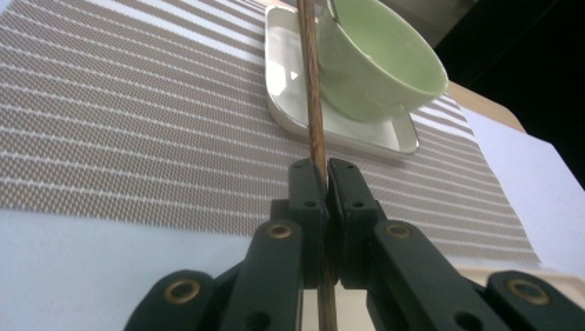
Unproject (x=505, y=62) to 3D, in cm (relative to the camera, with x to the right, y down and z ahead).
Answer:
(90.6, -43.2, 125.3)

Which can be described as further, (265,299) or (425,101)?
(425,101)

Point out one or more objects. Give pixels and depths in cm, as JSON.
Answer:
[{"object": "brown chopstick", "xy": [312, 90], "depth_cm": 14.2}]

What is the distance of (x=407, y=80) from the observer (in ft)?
0.921

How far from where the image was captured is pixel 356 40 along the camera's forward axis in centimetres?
28.6

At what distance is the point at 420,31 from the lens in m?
1.691

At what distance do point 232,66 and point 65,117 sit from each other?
12.1 cm

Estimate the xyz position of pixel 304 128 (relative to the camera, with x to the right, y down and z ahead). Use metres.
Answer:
(0.009, -0.026, 0.221)

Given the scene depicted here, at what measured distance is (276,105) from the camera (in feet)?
0.696

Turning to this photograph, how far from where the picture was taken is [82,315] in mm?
115

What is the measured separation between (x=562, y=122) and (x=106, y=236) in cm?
152.0

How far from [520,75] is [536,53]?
9.2 centimetres

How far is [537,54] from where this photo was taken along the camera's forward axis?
118.1cm

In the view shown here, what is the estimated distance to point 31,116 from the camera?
0.146 metres

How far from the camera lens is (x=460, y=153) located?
340 mm

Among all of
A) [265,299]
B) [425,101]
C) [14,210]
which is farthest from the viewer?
[425,101]

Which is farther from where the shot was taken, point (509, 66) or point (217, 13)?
point (509, 66)

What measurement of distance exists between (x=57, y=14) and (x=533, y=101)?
154.1 cm
